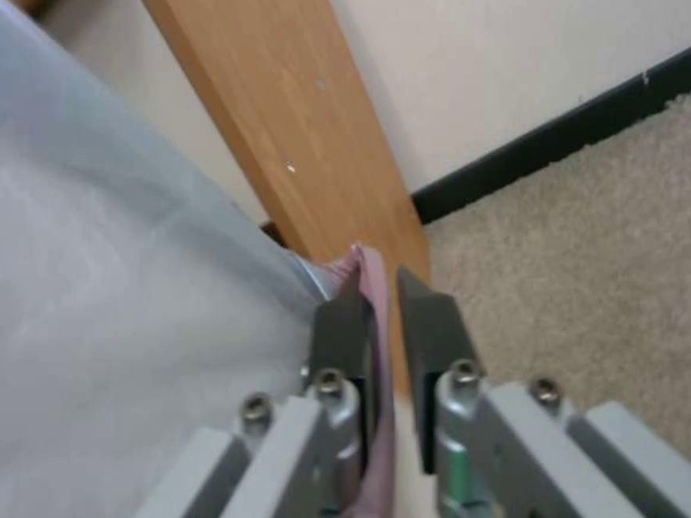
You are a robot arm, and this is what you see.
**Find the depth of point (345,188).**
39.3 centimeters

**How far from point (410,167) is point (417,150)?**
2.8 centimeters

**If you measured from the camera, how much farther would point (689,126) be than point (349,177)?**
10.2 centimeters

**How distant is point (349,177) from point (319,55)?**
11.0 centimeters

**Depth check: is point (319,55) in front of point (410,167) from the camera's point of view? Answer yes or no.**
Yes

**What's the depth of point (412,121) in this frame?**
63.3 centimeters

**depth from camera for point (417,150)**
65.3 centimeters

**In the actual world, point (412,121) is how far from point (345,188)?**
28.9 centimeters

